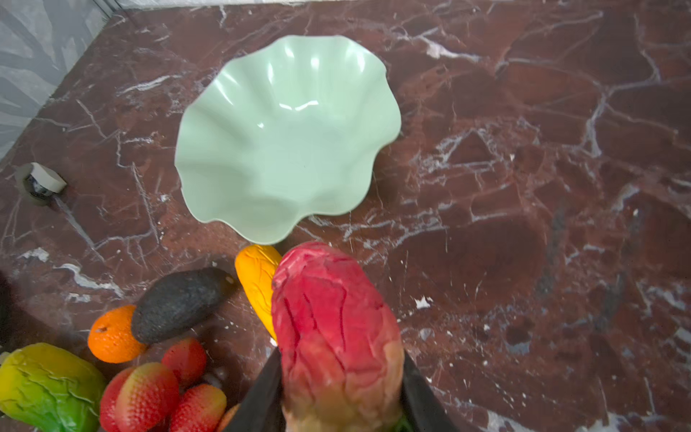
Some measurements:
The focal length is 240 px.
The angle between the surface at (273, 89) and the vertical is 42°.
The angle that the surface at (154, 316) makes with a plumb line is 74°.
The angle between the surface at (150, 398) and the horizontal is 55°.
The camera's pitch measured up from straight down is 23°.
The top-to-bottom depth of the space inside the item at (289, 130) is 57 millimeters.
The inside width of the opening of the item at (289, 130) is 208 millimeters.
